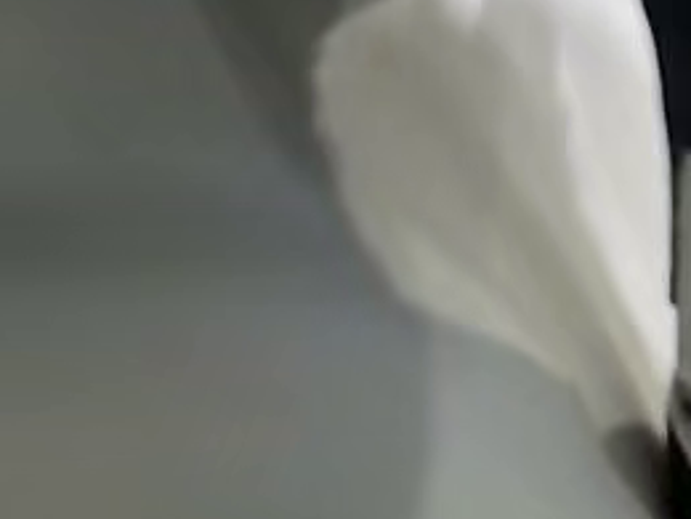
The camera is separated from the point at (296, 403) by 127 mm.
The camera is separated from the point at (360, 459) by 125 mm.
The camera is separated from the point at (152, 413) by 122 mm.
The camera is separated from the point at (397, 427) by 127 mm.
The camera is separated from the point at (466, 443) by 130 mm.
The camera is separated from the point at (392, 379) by 131 mm.
